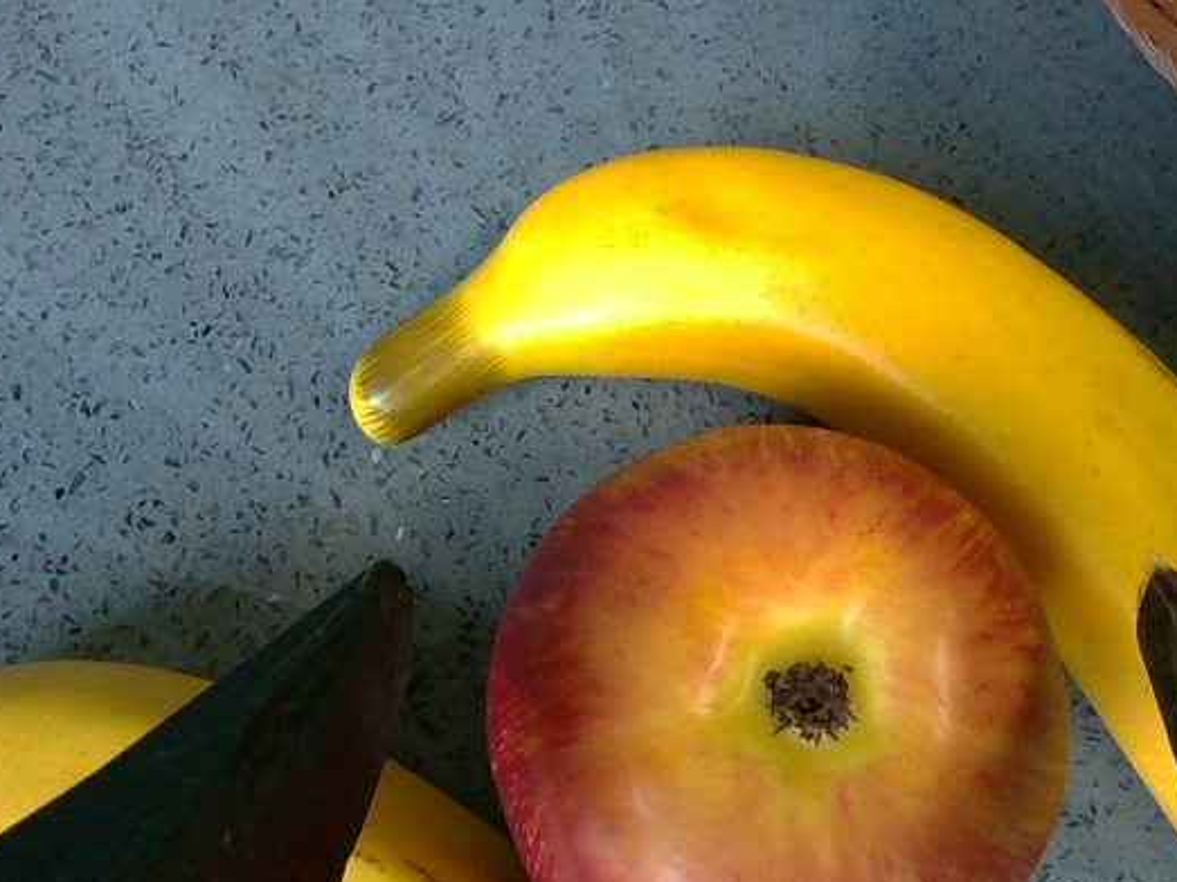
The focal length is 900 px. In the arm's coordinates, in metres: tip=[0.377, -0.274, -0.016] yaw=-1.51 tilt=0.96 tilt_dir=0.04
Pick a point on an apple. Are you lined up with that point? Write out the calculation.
Apple: pixel (779, 712)
Where the gripper would land, going straight down: (764, 594)
Error right in the image: about 0.000 m
Error up in the image: about -0.013 m
Image right, in the arm's axes = (cos(yaw), sin(yaw)) = (cos(-1.51), sin(-1.51)) = (0.061, -0.998)
Image up, in the arm's axes = (-sin(yaw), cos(yaw)) = (0.998, 0.061)
Move = error right * image right + error up * image up = 0.000 * (0.061, -0.998) + (-0.013) * (0.998, 0.061) = (-0.013, -0.001) m
Goal = tip + move = (0.377, -0.274) + (-0.013, -0.001) = (0.364, -0.275) m
Length of the move = sqrt((-0.013)^2 + (-0.001)^2) = 0.013 m
Lined up (within 0.02 m)? 0.013 < 0.02, so yes
